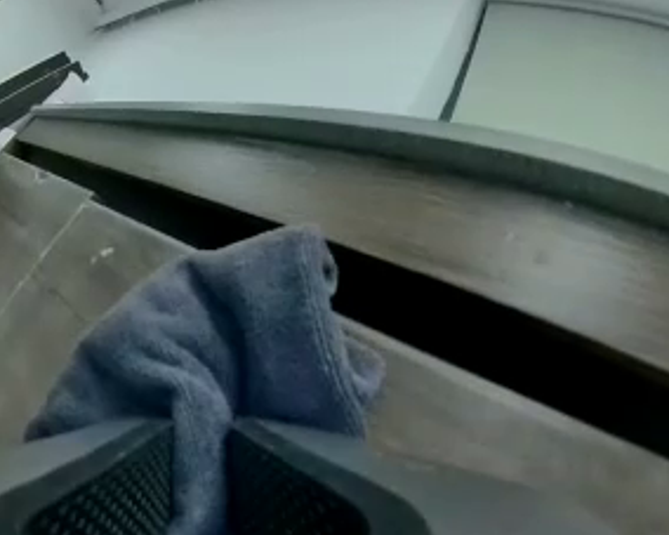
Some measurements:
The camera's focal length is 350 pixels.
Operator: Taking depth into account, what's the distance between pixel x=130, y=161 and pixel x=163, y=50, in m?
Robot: 2.201 m
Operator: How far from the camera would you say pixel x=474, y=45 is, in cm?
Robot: 128.4 cm
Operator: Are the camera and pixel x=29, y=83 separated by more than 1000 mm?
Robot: Yes
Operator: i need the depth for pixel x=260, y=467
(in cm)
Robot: 9.0 cm
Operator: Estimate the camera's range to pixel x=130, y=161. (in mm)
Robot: 213 mm
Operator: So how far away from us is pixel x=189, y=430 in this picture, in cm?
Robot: 9.4 cm
